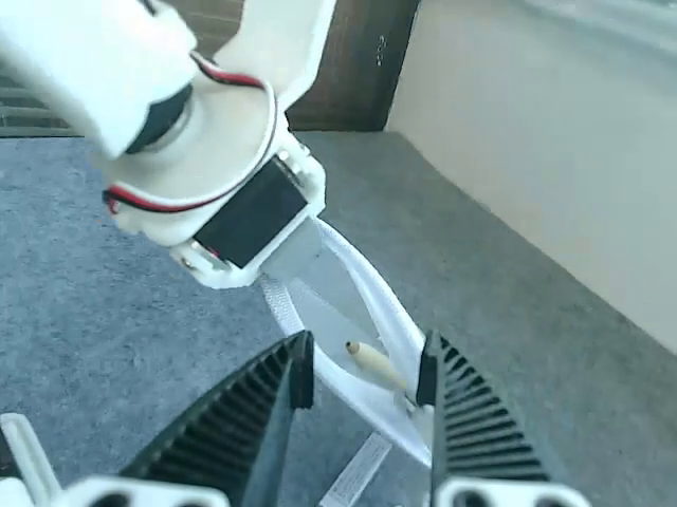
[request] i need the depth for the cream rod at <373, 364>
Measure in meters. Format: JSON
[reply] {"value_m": 0.188}
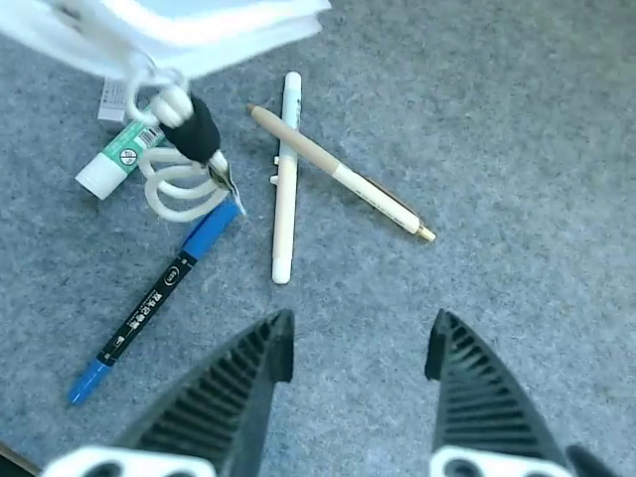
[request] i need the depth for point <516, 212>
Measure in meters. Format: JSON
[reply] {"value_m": 0.307}
